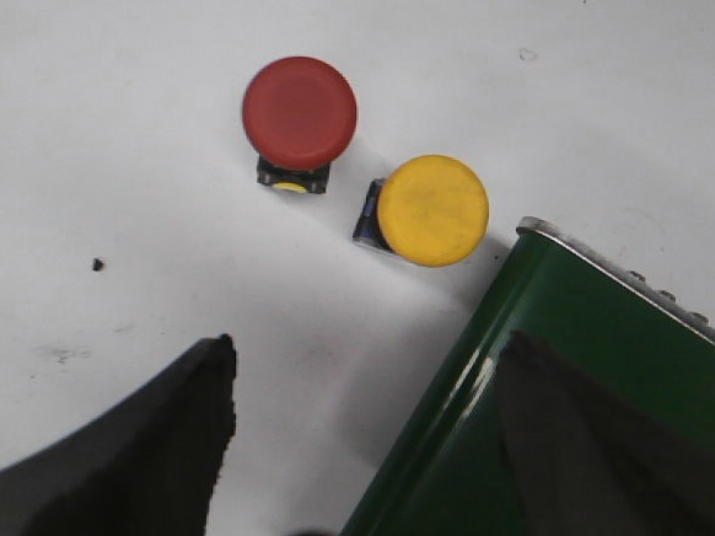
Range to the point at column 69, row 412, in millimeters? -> 262
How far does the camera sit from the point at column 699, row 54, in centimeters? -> 29.5
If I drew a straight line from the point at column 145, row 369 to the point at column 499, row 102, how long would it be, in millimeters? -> 202
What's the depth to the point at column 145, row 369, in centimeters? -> 26.5
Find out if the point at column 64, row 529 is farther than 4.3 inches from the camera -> no
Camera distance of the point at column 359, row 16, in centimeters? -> 27.8
